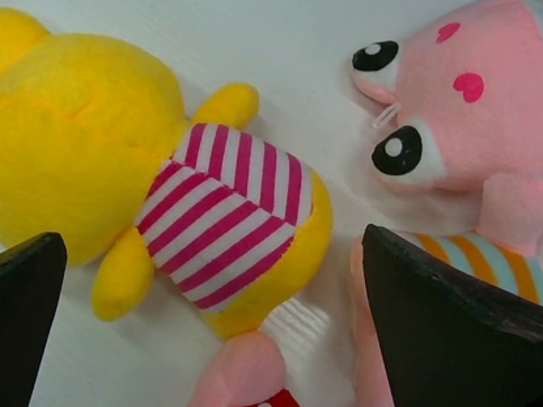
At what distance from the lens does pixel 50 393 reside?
0.879 ft

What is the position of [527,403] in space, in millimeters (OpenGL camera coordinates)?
(33, -26, -70)

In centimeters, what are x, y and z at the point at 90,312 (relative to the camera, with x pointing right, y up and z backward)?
(-9.9, -5.9, -27.8)

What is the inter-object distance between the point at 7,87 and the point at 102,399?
16.6 centimetres

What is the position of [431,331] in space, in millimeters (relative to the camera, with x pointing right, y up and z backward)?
(30, -24, -102)

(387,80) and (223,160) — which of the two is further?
(387,80)

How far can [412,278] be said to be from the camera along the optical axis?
0.11 m

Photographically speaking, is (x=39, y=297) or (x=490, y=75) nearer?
(x=39, y=297)

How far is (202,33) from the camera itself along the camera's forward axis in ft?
1.04

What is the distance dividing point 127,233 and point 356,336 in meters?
0.12

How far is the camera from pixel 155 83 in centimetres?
24.0

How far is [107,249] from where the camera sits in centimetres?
24.2

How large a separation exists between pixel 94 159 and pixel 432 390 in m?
0.16

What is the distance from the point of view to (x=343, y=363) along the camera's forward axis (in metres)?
0.29

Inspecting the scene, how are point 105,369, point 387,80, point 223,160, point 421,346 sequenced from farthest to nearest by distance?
point 387,80, point 105,369, point 223,160, point 421,346

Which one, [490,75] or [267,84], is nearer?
[490,75]

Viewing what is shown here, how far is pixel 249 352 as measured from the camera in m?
0.24

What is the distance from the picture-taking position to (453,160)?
0.868 ft

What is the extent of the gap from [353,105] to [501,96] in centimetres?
9.3

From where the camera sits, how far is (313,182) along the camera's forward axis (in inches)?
9.43

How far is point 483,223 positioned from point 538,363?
19.6 centimetres

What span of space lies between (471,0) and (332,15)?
0.316 feet

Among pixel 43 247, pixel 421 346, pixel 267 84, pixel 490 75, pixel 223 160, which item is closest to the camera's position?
pixel 421 346
